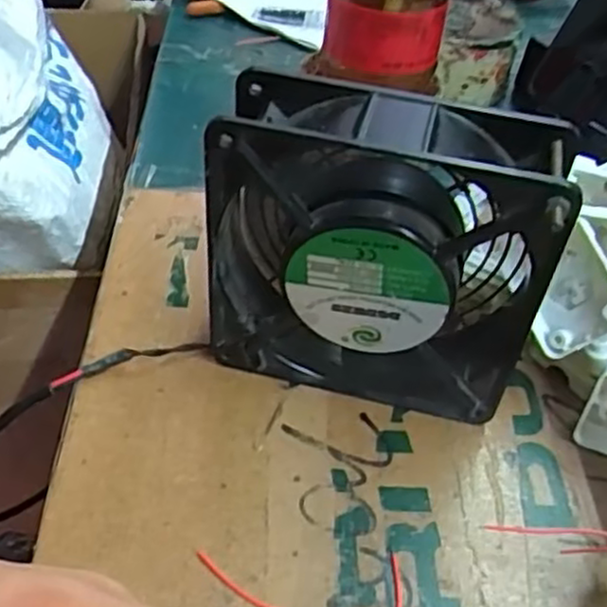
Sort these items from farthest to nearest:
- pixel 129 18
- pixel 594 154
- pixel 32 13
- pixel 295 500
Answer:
pixel 129 18 → pixel 32 13 → pixel 594 154 → pixel 295 500

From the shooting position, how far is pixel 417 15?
347 mm

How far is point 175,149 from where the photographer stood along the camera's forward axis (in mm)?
432

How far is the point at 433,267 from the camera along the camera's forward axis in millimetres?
249

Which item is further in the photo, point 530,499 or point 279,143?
point 530,499

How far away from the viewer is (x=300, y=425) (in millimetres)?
294

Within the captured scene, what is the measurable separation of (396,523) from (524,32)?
1.150 ft

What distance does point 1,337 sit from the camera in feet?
1.61

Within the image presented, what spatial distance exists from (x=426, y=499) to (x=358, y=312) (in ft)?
0.25

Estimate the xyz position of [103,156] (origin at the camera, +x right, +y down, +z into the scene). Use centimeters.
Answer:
(-15.8, -11.6, 57.8)

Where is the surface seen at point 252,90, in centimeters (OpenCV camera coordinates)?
(-1.8, -7.5, 25.8)

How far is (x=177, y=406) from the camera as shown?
0.978 feet

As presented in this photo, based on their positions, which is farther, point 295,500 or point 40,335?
point 40,335

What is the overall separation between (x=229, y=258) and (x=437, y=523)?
12.9 cm

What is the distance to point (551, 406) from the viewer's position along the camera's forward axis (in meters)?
0.31

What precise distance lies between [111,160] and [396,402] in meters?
0.38

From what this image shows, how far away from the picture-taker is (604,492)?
0.927ft

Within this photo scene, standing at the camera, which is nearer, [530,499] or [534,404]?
[530,499]

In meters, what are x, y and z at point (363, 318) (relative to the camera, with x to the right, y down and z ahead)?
(0.022, 0.006, 0.274)

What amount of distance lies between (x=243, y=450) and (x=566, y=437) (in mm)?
131

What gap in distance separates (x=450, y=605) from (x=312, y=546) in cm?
5.1

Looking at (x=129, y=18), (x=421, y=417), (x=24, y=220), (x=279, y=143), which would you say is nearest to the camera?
(x=279, y=143)

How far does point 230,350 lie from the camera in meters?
0.31
